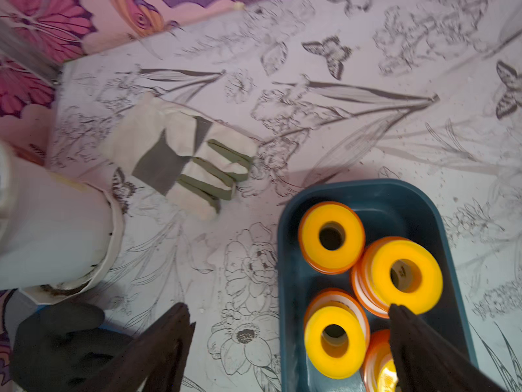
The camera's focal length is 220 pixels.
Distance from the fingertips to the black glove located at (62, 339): 37 cm.
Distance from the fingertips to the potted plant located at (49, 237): 32 cm.
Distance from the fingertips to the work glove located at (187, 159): 32 cm.
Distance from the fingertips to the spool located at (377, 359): 18 cm.
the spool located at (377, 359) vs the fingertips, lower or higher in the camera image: Lower.
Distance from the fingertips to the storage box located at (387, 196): 21 cm.
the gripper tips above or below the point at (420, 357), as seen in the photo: Above.
